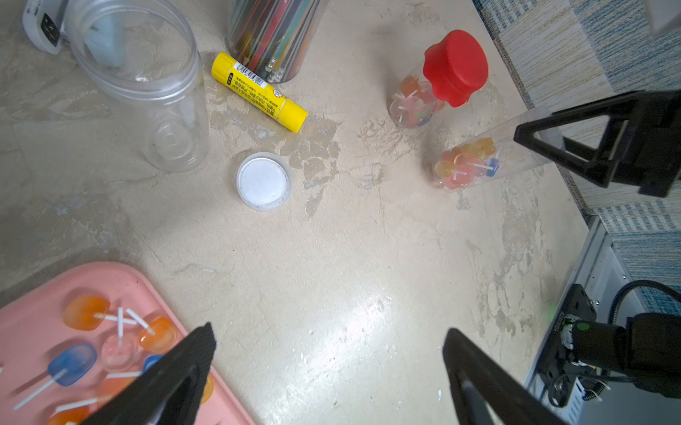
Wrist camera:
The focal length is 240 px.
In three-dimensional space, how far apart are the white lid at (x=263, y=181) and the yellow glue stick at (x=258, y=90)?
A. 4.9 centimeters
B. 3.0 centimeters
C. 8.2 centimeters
C
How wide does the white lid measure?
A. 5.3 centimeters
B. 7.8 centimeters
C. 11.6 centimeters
A
